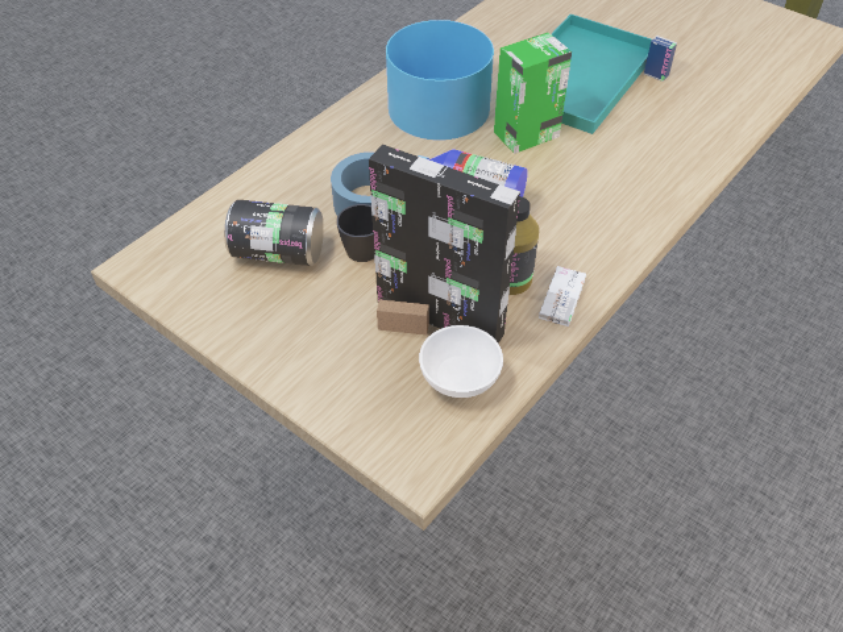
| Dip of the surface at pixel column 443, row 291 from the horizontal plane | 90° |
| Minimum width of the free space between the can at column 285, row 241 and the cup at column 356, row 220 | 2.2 cm |
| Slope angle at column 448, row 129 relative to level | 90° |
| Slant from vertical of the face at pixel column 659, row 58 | 0° |
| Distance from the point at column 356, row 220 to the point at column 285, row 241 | 10.7 cm |
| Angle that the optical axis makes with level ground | 50° |
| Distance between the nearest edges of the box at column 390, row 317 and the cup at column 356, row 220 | 9.1 cm |
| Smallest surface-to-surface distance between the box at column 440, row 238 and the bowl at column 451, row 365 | 0.7 cm |
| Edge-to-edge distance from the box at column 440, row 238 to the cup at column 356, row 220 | 4.5 cm |
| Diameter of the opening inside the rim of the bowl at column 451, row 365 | 8.8 cm |
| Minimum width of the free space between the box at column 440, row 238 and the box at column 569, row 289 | 5.0 cm |
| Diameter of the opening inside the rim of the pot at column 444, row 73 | 15.2 cm |
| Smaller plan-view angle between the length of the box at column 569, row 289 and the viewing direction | 21° |
